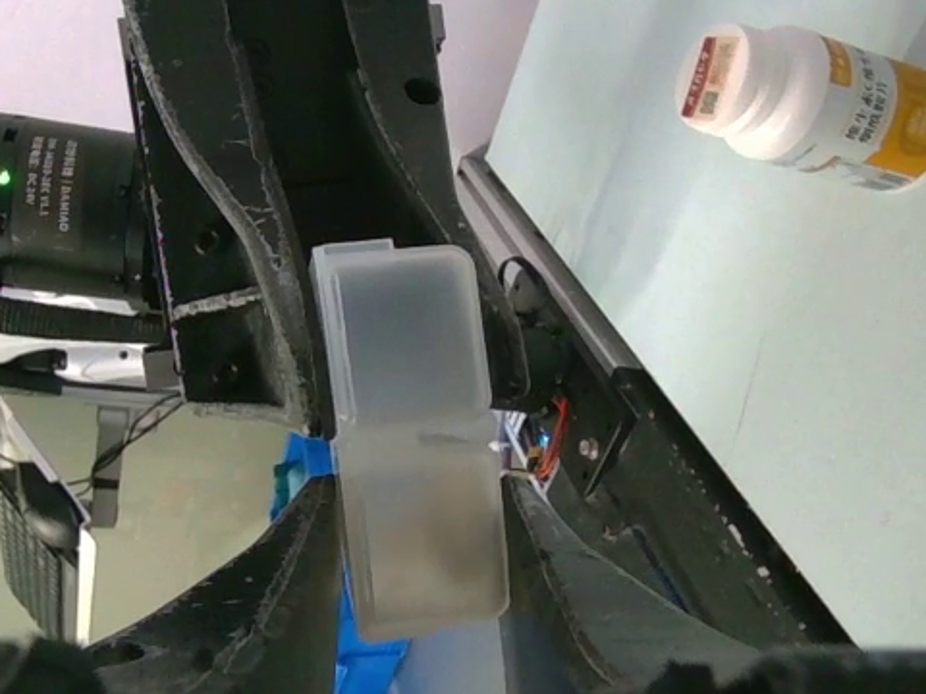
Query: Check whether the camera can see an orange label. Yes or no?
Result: Yes
